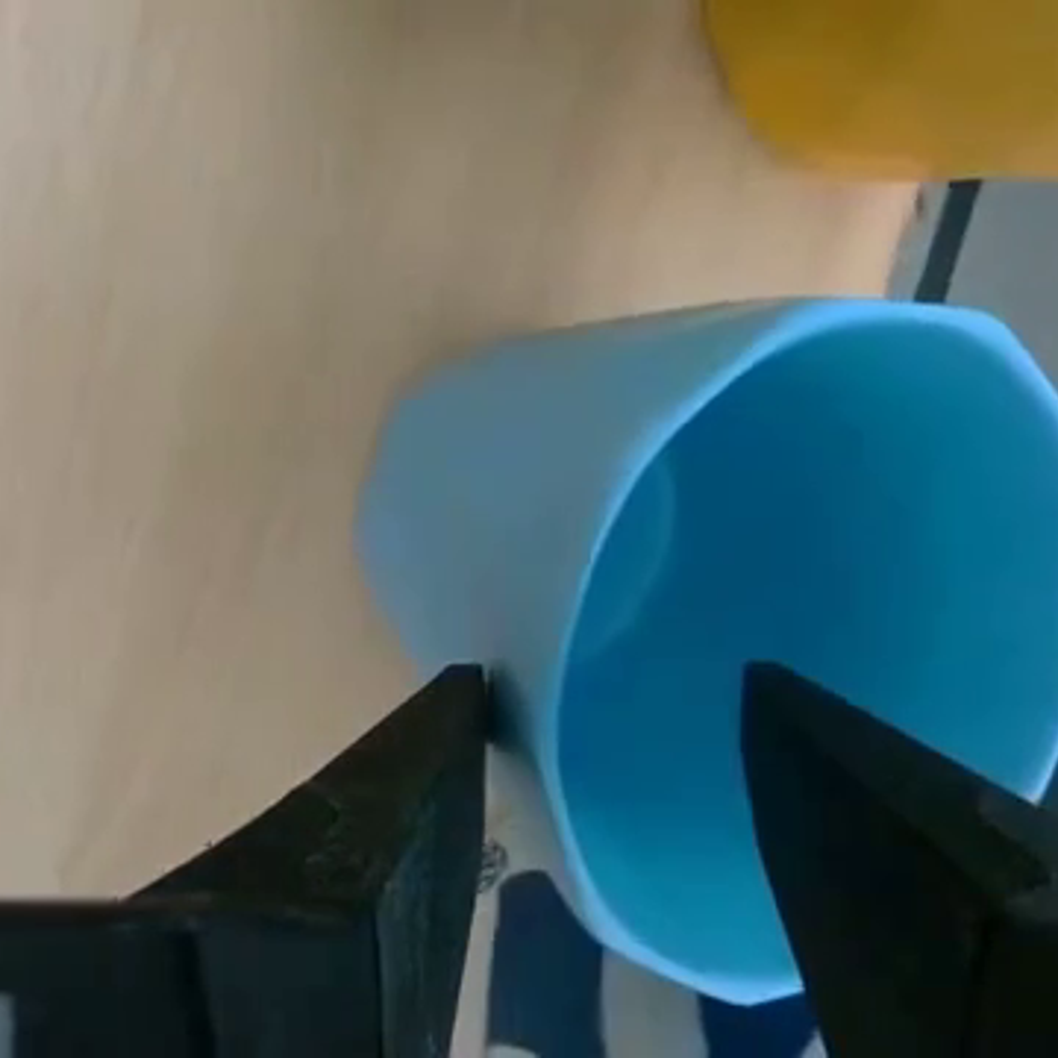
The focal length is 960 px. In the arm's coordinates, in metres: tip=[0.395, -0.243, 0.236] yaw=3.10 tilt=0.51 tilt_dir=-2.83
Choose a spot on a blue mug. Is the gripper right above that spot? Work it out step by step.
Blue mug: pixel (700, 489)
Where the gripper would land: (396, 564)
Gap right in the image ~ 0.053 m
Gap up in the image ~ 0.013 m
Image right, in the arm's axes = (cos(yaw), sin(yaw)) = (cos(3.10), sin(3.10)) = (-0.999, 0.042)
Image up, in the arm's axes = (-sin(yaw), cos(yaw)) = (-0.042, -0.999)
Move = gap right * image right + gap up * image up = 0.053 * (-0.999, 0.042) + 0.013 * (-0.042, -0.999) = (-0.053, -0.011) m
New position = tip + move = (0.395, -0.243) + (-0.053, -0.011) = (0.342, -0.254) m
Length of the move = sqrt((-0.053)**2 + (-0.011)**2) = 0.054 m
Lined up (within 0.02 m)? 0.054 >= 0.02, so no
